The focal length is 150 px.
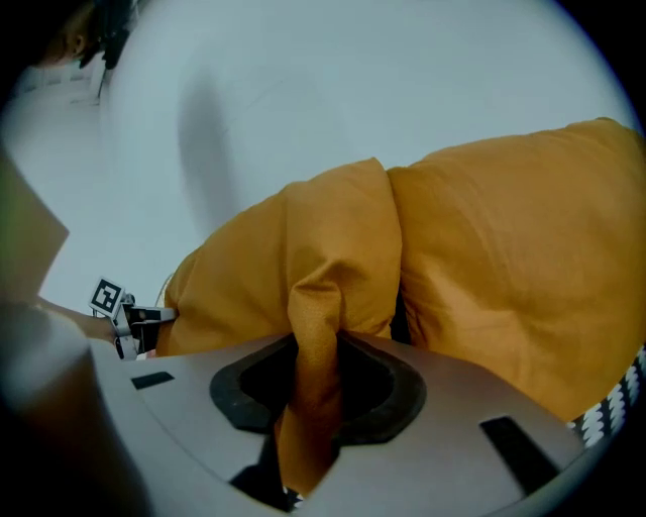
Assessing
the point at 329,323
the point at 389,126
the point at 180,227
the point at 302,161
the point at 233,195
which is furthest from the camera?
the point at 180,227

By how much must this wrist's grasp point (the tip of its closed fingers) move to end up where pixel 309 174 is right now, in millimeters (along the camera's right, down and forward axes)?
(-11, -202, 159)

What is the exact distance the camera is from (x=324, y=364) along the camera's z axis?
8.1cm

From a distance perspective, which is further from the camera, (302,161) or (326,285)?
(302,161)

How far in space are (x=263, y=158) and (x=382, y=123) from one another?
0.751 feet

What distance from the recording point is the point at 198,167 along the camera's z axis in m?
0.322

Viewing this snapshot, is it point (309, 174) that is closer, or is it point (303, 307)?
point (303, 307)

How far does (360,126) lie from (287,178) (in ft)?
0.536

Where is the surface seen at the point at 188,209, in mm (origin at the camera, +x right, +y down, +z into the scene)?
(-433, -148, 406)

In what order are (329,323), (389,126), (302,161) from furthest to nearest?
(302,161) > (389,126) > (329,323)

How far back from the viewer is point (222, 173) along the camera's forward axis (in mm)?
314

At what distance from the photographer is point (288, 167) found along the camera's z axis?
270mm

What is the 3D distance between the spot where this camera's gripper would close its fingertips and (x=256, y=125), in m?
0.360

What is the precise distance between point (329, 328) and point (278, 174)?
0.298 m

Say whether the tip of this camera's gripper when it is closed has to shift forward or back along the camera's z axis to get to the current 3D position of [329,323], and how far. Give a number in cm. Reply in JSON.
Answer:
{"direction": "back", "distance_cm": 2.1}

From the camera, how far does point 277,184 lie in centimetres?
29.3

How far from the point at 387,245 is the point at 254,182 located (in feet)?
1.035

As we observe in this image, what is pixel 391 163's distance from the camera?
0.217m

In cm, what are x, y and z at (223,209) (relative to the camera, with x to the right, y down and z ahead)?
(-25.6, -11.9, 36.3)

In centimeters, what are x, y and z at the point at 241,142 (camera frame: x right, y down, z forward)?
(-16.7, -24.0, 26.7)

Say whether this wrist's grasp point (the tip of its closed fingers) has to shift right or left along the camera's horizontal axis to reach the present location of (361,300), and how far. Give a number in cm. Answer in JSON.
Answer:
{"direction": "right", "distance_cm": 3.4}

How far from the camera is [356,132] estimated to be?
8.24 inches

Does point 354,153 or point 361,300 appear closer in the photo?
point 361,300

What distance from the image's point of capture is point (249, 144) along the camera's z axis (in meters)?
0.265

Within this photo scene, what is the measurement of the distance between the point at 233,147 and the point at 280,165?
131mm

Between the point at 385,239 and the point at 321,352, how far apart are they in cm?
8.3

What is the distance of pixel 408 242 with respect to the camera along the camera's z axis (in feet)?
0.351
